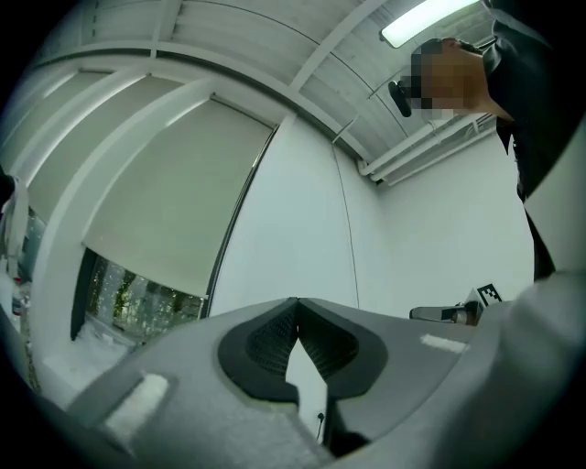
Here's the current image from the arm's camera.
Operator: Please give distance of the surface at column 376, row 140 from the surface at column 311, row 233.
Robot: 151.1 centimetres
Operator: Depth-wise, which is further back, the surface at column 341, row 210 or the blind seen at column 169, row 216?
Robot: The surface at column 341, row 210
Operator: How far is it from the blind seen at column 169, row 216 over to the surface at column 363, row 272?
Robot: 118.6 centimetres
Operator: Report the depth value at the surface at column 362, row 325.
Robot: 6.2 centimetres
